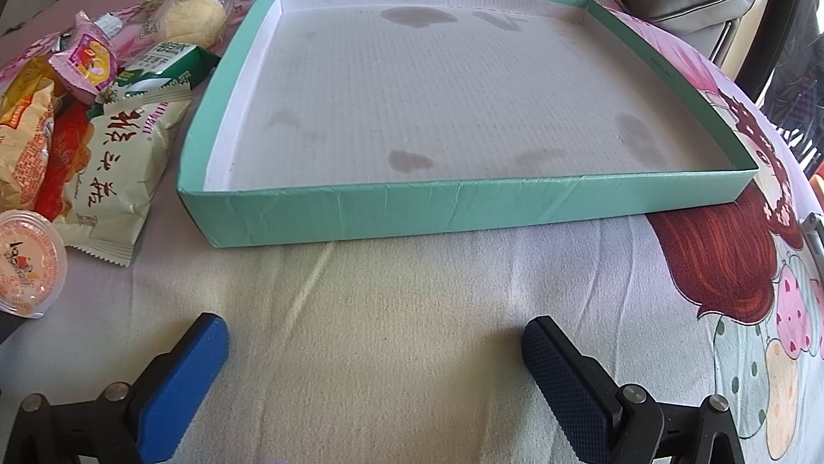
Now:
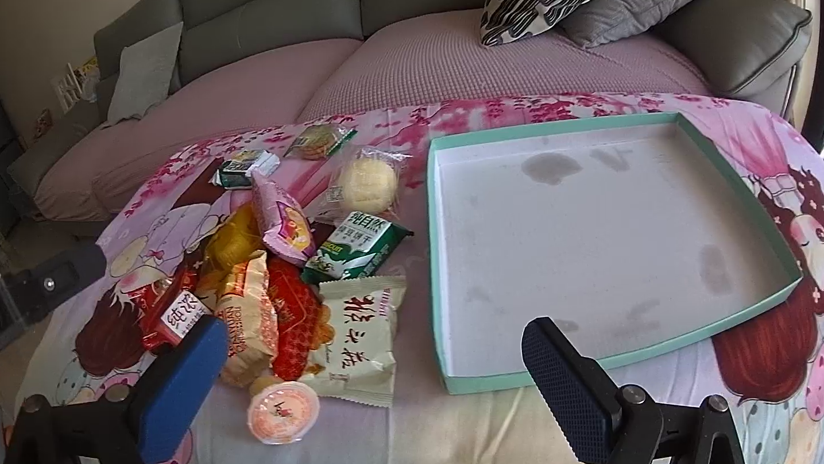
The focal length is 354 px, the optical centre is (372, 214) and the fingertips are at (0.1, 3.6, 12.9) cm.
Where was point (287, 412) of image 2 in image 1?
[26, 261]
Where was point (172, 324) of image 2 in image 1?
out of view
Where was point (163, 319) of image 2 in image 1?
out of view
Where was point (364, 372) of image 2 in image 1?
[112, 214]
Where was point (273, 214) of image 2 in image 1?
[74, 43]
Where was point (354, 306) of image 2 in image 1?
[118, 122]
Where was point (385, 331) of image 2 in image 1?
[143, 154]
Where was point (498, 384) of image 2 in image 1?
[279, 225]
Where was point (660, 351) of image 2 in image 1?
[565, 202]
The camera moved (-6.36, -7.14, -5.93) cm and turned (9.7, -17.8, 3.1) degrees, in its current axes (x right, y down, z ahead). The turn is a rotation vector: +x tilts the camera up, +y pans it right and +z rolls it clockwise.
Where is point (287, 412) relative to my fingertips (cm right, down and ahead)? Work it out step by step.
Match in image 1: (26, 261)
Lens distortion: too large to triangulate
Estimated depth ≈ 18.8 cm
Right of the camera ≈ -5.2 cm
Down from the camera ≈ 12.0 cm
From the fingertips = (right, down, depth) − fingertips = (-5.2, 12.0, 18.8) − (0.1, 3.6, 12.9) = (-5.3, 8.4, 5.9) cm
Between the fingers? no
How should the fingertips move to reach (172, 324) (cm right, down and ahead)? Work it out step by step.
Match in image 1: out of view, so can't triangulate
Estimated depth ≈ 21.7 cm
Right of the camera ≈ -14.4 cm
Down from the camera ≈ 7.9 cm
From the fingertips = (right, down, depth) − fingertips = (-14.4, 7.9, 21.7) − (0.1, 3.6, 12.9) = (-14.5, 4.3, 8.8) cm
Between the fingers? no
